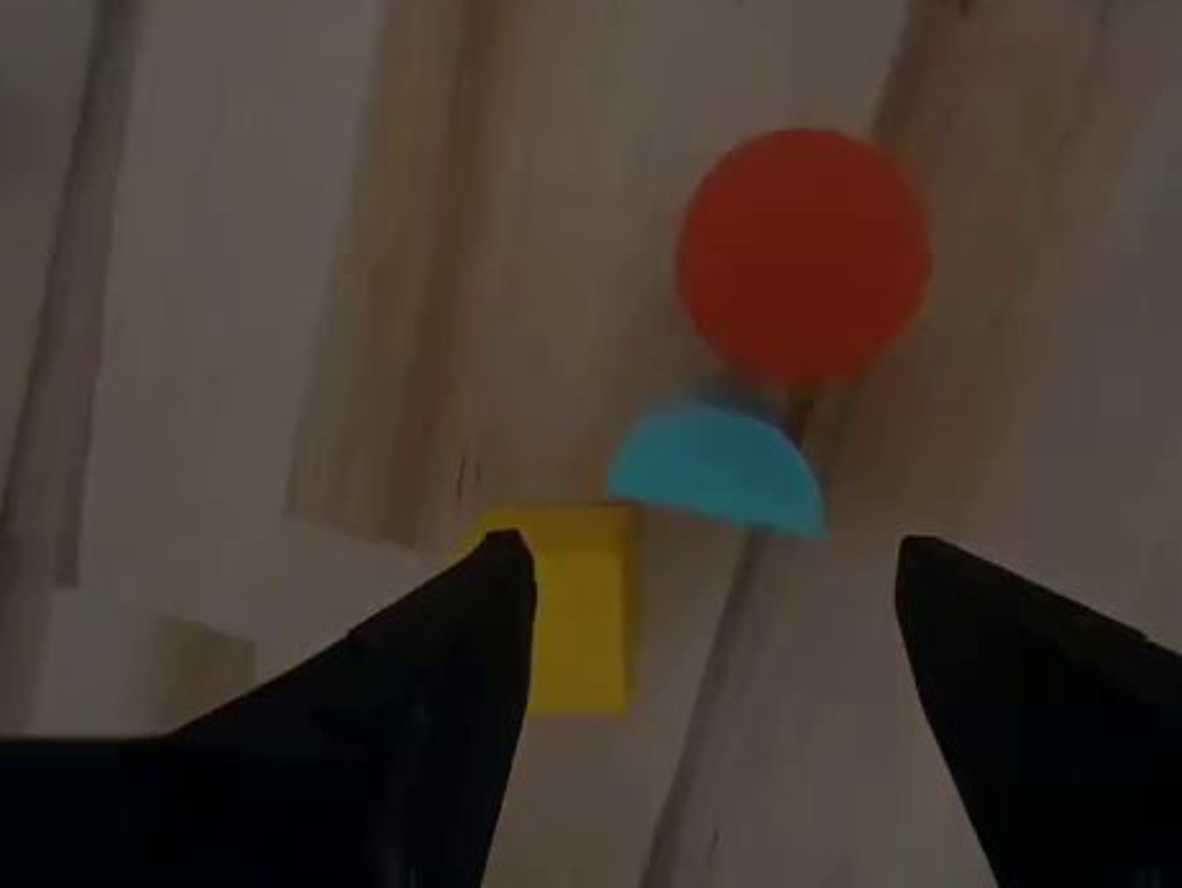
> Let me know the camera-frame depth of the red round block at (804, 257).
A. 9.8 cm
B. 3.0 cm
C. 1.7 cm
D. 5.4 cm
A.
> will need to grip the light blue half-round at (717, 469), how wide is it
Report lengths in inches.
0.8 in
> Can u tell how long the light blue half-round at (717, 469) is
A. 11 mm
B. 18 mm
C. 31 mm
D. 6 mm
C.
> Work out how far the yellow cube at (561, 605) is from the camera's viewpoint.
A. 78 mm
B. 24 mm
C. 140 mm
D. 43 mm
C.
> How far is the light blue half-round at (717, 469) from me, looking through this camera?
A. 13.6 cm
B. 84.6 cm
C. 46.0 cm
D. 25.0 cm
A.
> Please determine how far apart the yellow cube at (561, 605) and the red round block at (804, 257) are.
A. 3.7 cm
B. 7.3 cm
B.
